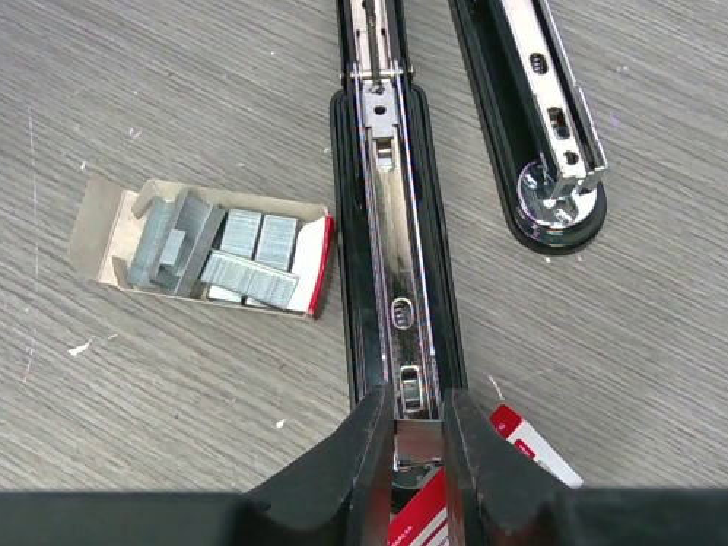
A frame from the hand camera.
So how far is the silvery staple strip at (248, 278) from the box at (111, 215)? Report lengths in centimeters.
Roughly 5.6 cm
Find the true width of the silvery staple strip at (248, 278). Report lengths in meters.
Roughly 0.012 m
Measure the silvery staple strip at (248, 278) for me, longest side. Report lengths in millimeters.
Roughly 33 mm
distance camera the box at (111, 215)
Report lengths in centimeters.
Roughly 20.4 cm
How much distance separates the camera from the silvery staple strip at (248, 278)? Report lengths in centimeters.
Roughly 20.1 cm
